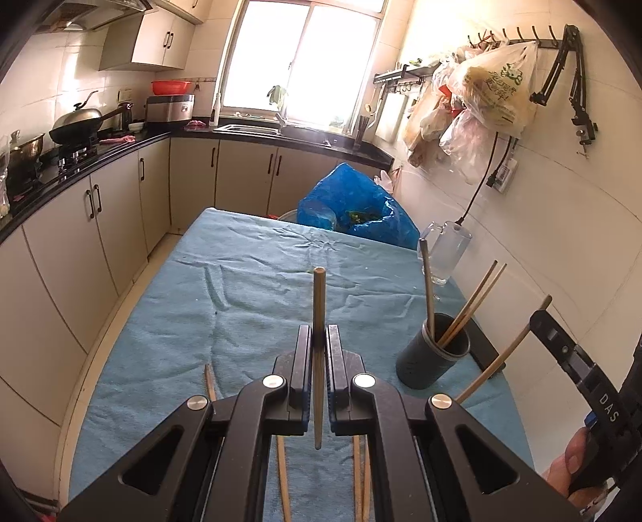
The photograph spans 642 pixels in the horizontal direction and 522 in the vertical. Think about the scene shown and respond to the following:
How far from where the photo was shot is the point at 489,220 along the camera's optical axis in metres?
0.626

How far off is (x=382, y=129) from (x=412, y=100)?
0.380 metres

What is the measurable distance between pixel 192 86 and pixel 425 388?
2291mm

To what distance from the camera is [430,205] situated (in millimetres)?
972

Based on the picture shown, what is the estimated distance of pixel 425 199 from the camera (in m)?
1.018

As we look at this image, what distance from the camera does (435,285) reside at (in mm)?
584

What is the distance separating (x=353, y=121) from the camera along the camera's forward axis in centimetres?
173.2

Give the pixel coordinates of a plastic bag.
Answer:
(498, 86)

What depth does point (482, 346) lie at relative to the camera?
427mm

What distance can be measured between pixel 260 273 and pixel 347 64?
1.967m

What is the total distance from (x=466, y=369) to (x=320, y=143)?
1.549 m

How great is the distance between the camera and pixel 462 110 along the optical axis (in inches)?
24.33

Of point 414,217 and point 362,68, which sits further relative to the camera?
point 362,68

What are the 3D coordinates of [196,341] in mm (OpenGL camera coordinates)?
(-173, -102, -306)

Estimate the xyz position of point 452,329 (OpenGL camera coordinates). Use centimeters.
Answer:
(19.9, -9.1, -32.2)

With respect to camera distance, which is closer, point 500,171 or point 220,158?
point 500,171

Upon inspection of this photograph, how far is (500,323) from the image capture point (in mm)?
535
